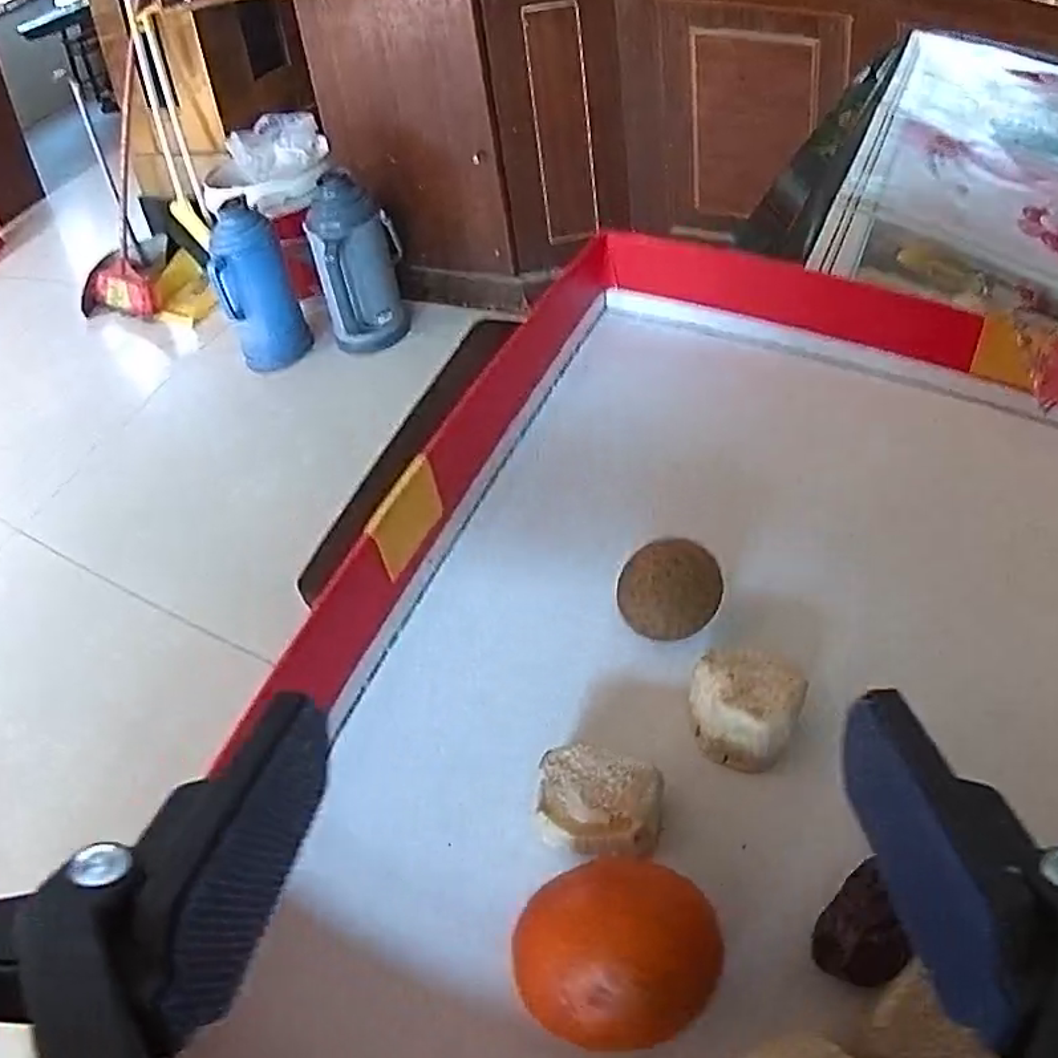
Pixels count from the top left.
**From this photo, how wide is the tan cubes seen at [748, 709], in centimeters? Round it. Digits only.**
2

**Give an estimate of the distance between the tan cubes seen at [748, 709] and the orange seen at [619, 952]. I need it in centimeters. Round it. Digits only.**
6

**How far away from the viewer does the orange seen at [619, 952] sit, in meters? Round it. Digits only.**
0.11

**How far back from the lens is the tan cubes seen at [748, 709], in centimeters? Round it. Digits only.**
15

